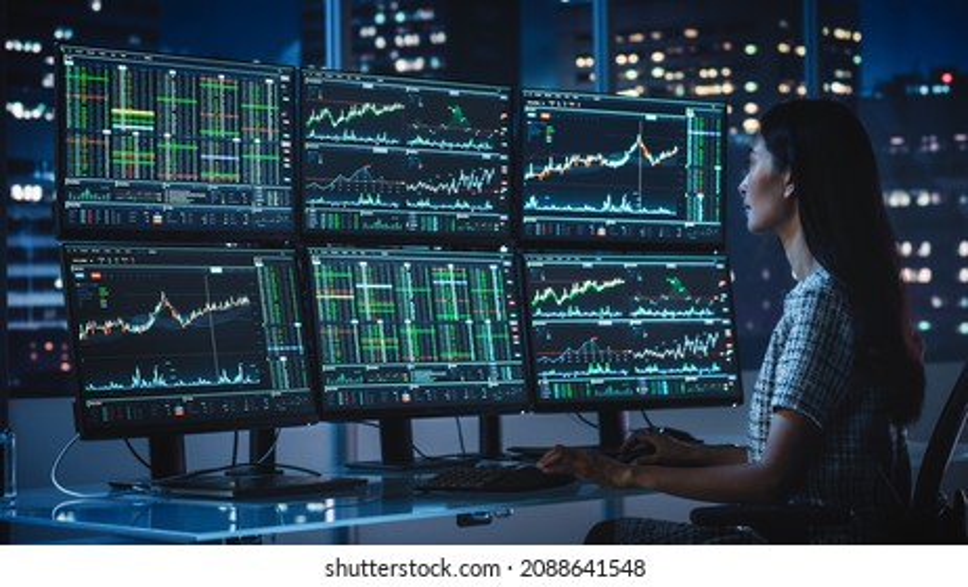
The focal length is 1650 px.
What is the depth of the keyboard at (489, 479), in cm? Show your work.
Edges: (424, 480), (574, 480)
True span ~ 29.7 cm
Span in pixels = 574 - 424 = 150 px
Depth = focal length * true span / span in pixels = 1650 * 29.7 / 150 = 326.7 cm
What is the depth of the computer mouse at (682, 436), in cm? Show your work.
Edges: (655, 427), (702, 443)
True span ~ 11.8 cm
Span in pixels = sqrt((702 - 655)**2 + (443 - 427)**2) = 50 px
Depth = focal length * true span / span in pixels = 1650 * 11.8 / 50 = 389.4 cm
